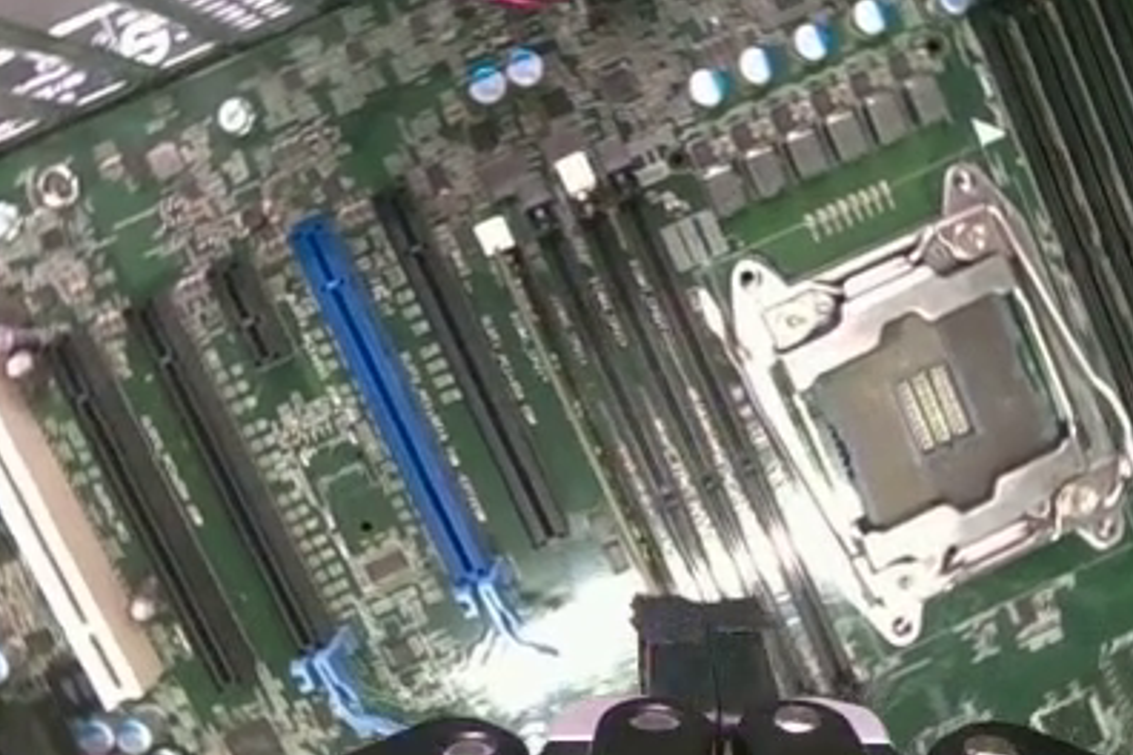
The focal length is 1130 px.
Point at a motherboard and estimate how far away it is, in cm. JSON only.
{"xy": [805, 270], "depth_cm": 26.8}
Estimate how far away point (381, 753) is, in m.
0.10
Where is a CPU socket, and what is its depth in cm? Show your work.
Pixel: (951, 427)
Edge pixels: (856, 258), (1000, 564)
Span in the image = √((1000 − 856)² + (564 − 258)²) = 338 px
Physical span ≈ 8.2 cm
Depth = focal length × physical span / span in the image = 1130 × 8.2 / 338 = 27.4 cm
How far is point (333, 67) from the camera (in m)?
0.26
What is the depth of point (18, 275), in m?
0.26
